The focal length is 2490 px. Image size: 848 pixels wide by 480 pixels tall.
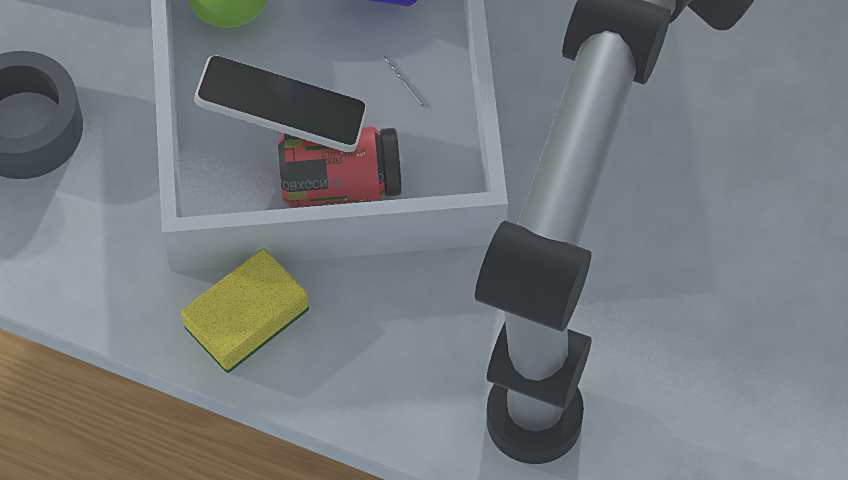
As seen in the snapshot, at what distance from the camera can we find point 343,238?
2191 millimetres

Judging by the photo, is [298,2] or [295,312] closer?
[295,312]

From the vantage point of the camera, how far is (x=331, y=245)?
2.20m

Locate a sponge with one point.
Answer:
(245, 310)

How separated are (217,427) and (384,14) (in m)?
0.94

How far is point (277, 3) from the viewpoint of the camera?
2.34 metres

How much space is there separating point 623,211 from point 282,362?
0.34m

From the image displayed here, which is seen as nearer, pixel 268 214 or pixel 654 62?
pixel 654 62

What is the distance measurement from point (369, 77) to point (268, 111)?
151 millimetres

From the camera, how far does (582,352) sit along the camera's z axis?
2.00m

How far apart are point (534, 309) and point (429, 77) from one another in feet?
1.77

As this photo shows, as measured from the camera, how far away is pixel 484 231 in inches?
86.76

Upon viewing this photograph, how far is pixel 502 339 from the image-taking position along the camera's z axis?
2.01 metres

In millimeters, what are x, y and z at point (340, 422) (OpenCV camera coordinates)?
(-72, 157, 2149)

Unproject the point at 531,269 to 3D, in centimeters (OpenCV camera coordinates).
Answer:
(7.8, 2.1, 180.2)

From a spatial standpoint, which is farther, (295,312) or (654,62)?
(295,312)

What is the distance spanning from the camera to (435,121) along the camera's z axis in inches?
89.87

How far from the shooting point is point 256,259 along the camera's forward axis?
2.19m
